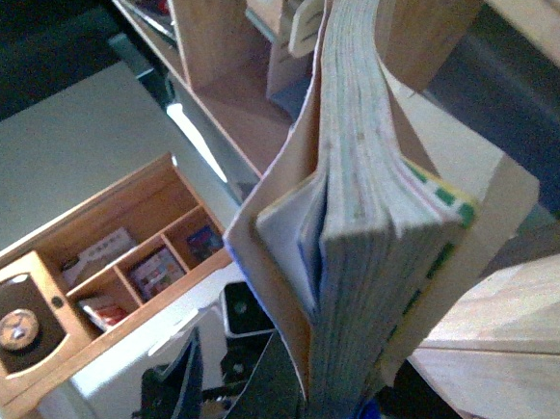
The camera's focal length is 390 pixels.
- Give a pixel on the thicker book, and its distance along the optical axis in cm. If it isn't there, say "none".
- (365, 223), 5.8 cm
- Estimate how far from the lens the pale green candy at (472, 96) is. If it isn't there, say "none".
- none
